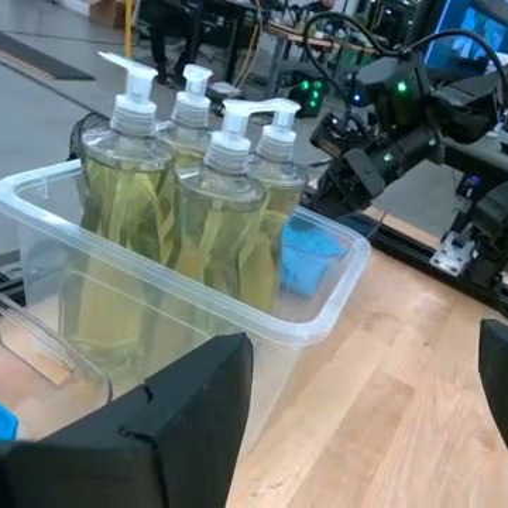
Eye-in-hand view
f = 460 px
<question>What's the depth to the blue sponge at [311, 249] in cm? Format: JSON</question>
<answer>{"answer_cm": 45.1}</answer>
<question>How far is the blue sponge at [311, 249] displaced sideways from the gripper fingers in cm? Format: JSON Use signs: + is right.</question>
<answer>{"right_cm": -2.0}</answer>
